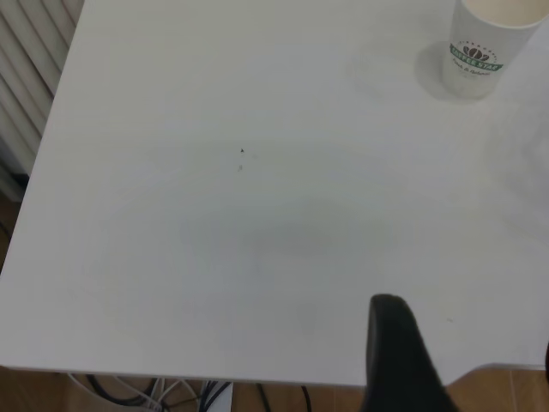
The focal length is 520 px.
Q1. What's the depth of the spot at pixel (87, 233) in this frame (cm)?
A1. Estimated at 53.1 centimetres.

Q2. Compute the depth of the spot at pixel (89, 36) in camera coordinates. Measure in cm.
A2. 64.4 centimetres from the camera.

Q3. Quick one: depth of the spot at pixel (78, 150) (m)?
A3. I'd say 0.574 metres.

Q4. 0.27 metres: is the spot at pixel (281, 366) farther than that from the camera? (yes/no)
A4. yes

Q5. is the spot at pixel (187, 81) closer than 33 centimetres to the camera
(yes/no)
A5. no

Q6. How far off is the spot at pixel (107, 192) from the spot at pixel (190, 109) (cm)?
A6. I get 13.1 centimetres.

